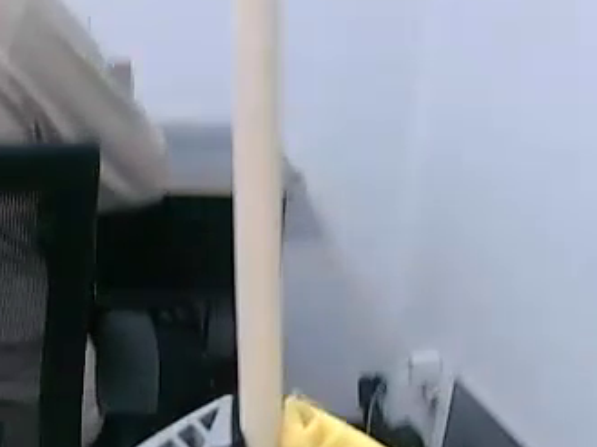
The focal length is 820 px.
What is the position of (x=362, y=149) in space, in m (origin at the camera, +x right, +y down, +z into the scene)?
(0.113, -0.131, 1.478)

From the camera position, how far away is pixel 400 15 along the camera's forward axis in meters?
1.43

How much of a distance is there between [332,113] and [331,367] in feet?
1.61

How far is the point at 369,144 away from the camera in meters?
1.48

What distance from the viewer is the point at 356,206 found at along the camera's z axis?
1.50 metres

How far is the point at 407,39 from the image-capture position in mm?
1436

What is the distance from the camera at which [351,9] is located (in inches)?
56.02

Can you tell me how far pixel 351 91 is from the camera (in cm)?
145.3

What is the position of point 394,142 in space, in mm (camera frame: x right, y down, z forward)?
(171, -143, 1476)

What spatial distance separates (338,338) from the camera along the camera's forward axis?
1.58 m

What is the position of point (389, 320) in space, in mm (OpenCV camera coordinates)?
(173, 185, 1567)

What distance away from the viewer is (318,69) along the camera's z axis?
144.3 cm

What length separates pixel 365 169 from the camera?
58.55 inches
